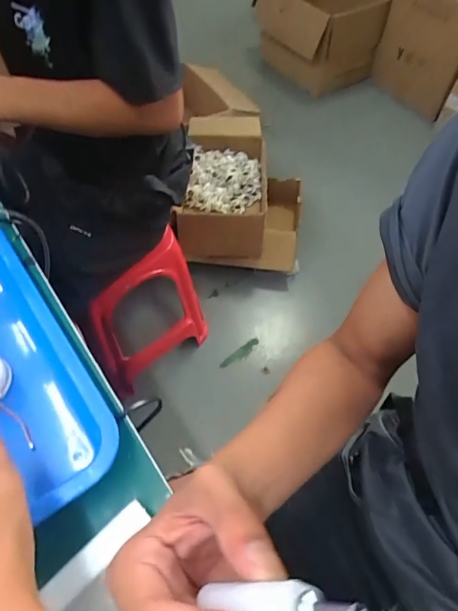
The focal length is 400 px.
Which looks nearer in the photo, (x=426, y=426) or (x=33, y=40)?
(x=426, y=426)

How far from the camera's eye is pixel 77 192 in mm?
711

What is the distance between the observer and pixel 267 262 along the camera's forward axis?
1386 mm

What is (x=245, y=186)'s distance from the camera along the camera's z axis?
56.79 inches

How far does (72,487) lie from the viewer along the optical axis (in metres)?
0.295

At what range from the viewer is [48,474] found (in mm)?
325

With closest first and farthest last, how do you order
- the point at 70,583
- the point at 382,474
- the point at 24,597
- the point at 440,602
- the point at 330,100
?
the point at 24,597, the point at 70,583, the point at 440,602, the point at 382,474, the point at 330,100

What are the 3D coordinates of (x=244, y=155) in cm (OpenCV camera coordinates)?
(6.0, -56.9, 153.0)

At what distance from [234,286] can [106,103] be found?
892 mm

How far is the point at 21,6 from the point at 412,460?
2.357ft

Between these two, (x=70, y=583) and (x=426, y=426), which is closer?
(x=70, y=583)

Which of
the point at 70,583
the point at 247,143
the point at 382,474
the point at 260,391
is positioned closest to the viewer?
the point at 70,583

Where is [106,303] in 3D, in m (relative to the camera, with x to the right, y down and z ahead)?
(-0.267, -0.005, 0.872)

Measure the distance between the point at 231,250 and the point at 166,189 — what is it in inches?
22.66

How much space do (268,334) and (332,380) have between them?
3.246ft

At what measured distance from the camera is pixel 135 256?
77.1 cm

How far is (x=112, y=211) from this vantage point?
693 mm

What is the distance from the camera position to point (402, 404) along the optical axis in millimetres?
491

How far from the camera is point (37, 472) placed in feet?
1.071

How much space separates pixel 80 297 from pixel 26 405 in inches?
16.12

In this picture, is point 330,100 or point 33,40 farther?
point 330,100

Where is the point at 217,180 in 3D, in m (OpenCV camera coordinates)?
(-0.040, -0.441, 1.419)

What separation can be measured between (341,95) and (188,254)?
5.073ft
